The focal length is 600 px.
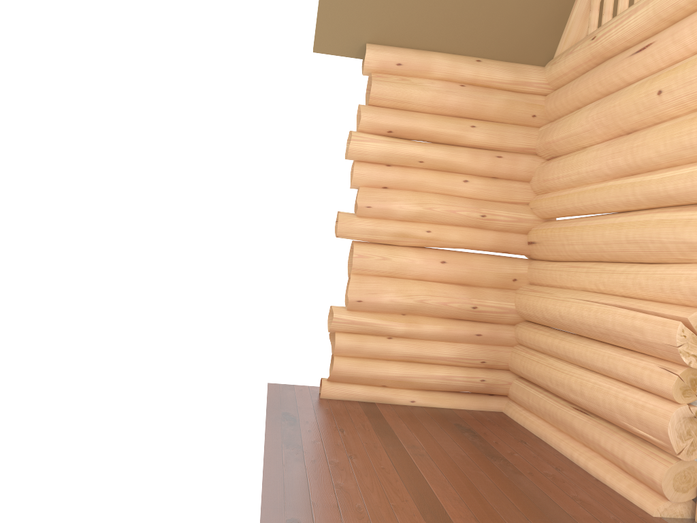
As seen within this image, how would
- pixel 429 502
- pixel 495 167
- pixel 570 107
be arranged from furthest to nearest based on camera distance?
pixel 495 167 → pixel 570 107 → pixel 429 502

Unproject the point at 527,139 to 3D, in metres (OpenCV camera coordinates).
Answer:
(2.23, -1.53, 7.55)

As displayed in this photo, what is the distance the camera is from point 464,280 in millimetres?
7619

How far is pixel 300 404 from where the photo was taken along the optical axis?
23.1 ft

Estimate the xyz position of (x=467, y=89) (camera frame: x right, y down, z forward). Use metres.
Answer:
(1.48, -2.12, 7.46)

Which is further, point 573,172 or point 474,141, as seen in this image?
point 474,141

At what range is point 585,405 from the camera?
5.85 m

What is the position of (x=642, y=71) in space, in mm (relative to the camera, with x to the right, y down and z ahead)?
(2740, -1765, 5619)

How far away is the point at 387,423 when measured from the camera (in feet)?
21.5

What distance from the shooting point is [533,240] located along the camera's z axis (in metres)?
7.50

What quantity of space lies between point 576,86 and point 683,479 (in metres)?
4.20

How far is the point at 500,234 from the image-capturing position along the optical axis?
766 centimetres

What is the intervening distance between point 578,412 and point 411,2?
4930 mm

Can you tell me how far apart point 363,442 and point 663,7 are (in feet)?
15.7

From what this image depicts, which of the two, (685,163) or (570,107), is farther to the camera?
(570,107)

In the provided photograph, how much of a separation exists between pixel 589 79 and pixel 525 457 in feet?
13.1

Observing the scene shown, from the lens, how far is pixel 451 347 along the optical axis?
7.59 meters

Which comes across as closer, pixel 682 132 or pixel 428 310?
pixel 682 132

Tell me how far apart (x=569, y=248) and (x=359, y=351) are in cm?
273

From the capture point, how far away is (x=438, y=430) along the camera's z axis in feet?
21.3

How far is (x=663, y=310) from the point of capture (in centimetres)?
487

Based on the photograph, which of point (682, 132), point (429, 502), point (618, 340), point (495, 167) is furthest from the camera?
point (495, 167)

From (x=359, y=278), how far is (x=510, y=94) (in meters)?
2.98
